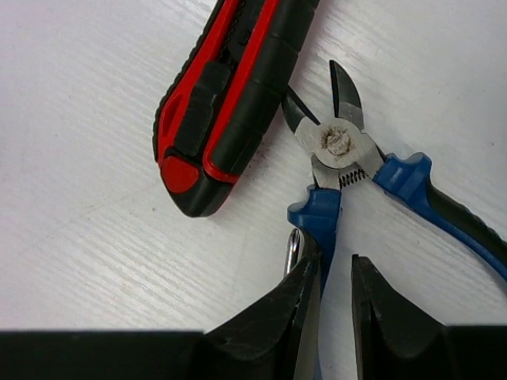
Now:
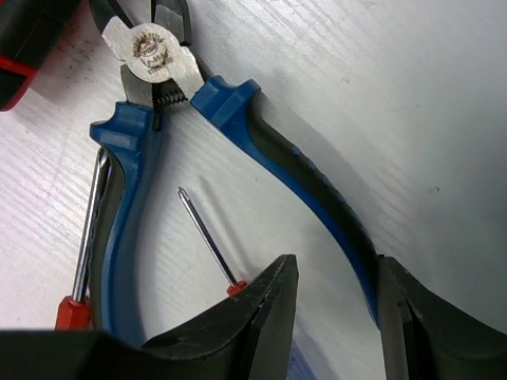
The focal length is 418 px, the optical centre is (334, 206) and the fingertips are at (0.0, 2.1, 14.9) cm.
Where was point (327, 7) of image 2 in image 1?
[469, 83]
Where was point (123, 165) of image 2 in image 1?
[319, 243]
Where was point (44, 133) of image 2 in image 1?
[228, 227]
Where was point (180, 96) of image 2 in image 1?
[358, 175]
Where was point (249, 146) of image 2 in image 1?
[429, 211]
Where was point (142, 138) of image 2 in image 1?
[335, 218]
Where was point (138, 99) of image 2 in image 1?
[327, 184]
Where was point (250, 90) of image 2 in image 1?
[427, 162]
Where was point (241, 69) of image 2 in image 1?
[401, 144]
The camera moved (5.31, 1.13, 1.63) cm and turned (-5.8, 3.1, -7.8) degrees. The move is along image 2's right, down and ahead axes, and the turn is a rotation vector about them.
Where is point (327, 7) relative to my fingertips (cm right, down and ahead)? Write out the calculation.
Match in image 1: (469, 83)
Lens distortion: small
Without the rotation = (469, 83) rotated by (5.8, -3.1, 7.8) degrees = (467, 57)
Disparity in x = 467 - 327 = 140 px
Pixels from centre = 467 - 334 = 133 px
Depth = (focal length × move right - pixels from centre × move ahead) / disparity = (418 × 5.31 - 133 × 1.63) / 140 = (2219.58 - 216.79) / 140 = 2002.79 / 140 = 14.3 cm
Right of the camera = (x - centre x) × depth / focal length = (327 - 334) × 14.3 / 418 = -0.2 cm
Down from the camera = (y - centre y) × depth / focal length = (7 - 206) × 14.3 / 418 = -6.8 cm
From the fingertips = (right, down, depth) - fingertips = (-0.2, -6.8, 14.3) - (0.0, 2.1, 14.9) = (-0.2, -8.9, -0.6) cm
Is that point where the fingertips would close? no
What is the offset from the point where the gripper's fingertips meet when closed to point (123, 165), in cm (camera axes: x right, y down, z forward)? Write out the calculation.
Match in image 1: (319, 243)
Lens distortion: small
Without the rotation = (319, 243) rotated by (5.8, -3.1, 7.8) degrees = (294, 197)
Disparity in x = 294 - 123 = 171 px
Pixels from centre = 294 - 334 = -40 px
Depth = (focal length × move right - pixels from centre × move ahead) / disparity = (418 × 5.31 - (-40) × 1.63) / 171 = (2219.58 - (-65.2)) / 171 = 2284.78 / 171 = 13.4 cm
Right of the camera = (x - centre x) × depth / focal length = (123 - 334) × 13.4 / 418 = -6.8 cm
Down from the camera = (y - centre y) × depth / focal length = (165 - 206) × 13.4 / 418 = -1.3 cm
From the fingertips = (right, down, depth) - fingertips = (-6.8, -1.3, 13.4) - (0.0, 2.1, 14.9) = (-6.8, -3.4, -1.5) cm
Is that point where the fingertips would close? no
